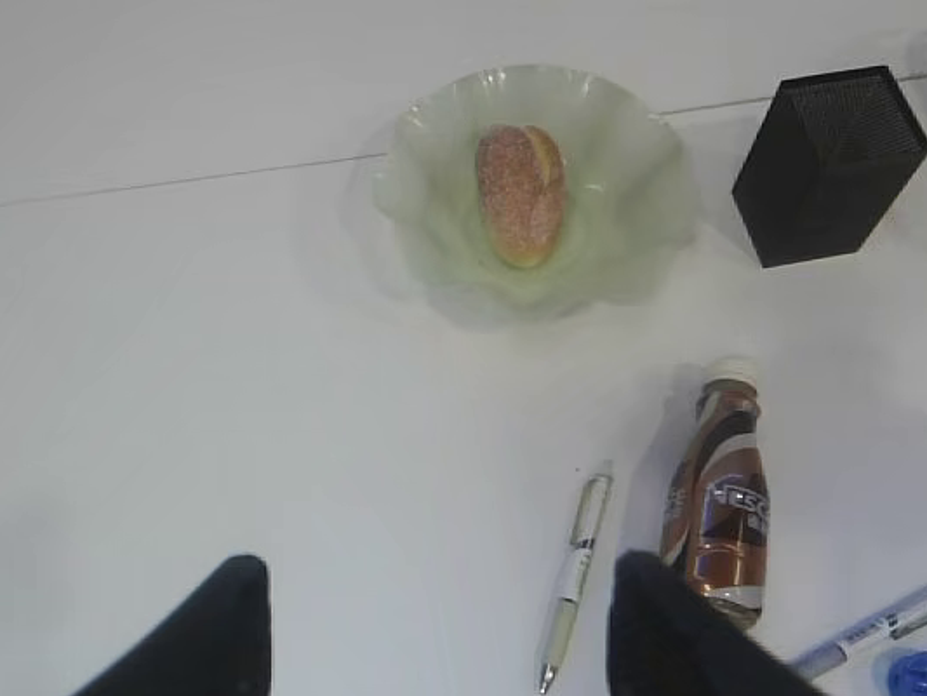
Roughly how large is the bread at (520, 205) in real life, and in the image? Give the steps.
Physical span ≈ 9.6 cm
Opposite edges: (520, 127), (520, 267)
Span in pixels = 267 - 127 = 140 px
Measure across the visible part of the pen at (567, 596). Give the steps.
Physical span ≈ 13.9 cm
Opposite edges: (540, 693), (602, 472)
Span in pixels = √((602 - 540)² + (693 - 472)²) = 230 px
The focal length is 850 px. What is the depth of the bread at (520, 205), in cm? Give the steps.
Depth = focal length × physical span / span in pixels = 850 × 9.6 / 140 = 58.3 cm
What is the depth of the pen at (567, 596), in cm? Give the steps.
Depth = focal length × physical span / span in pixels = 850 × 13.9 / 230 = 51.4 cm
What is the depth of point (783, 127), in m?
0.55
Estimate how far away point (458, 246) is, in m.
0.63
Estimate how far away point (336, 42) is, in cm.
72.5
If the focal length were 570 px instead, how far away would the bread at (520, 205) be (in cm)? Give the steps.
Depth = focal length × physical span / span in pixels = 570 × 9.6 / 140 = 39.1 cm
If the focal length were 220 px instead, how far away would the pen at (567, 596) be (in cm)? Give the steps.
Depth = focal length × physical span / span in pixels = 220 × 13.9 / 230 = 13.3 cm
